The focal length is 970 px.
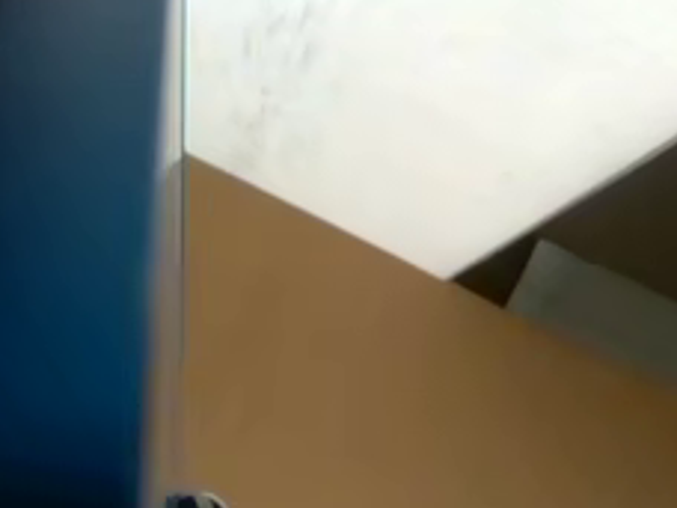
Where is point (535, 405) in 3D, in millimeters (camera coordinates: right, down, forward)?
(177, 142, 973)

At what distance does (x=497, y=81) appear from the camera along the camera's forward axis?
59.7 centimetres

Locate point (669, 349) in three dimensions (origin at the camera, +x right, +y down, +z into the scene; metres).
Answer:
(0.328, 0.097, 1.087)

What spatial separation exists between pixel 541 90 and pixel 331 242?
419mm

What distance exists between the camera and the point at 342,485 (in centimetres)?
93.3

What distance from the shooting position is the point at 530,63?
1.856ft

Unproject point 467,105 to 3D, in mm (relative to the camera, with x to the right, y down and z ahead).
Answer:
(77, -95, 643)

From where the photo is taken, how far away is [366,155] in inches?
31.34

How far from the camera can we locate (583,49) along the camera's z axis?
0.533 metres

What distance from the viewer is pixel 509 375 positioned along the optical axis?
3.200 ft

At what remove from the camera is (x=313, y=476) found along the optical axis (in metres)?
0.931

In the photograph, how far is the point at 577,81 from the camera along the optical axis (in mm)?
565

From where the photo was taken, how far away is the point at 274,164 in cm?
91.5

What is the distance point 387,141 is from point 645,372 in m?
0.471
